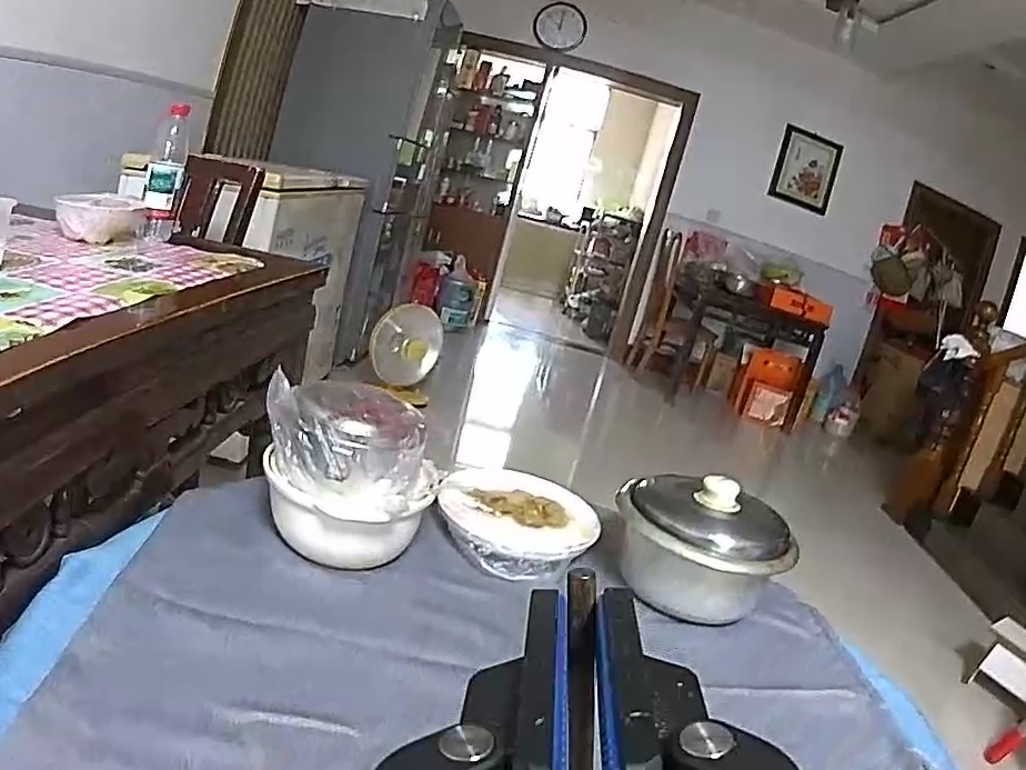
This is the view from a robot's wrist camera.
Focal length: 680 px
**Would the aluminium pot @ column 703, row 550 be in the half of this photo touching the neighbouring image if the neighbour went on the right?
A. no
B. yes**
B

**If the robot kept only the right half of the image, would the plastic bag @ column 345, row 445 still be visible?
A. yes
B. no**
B

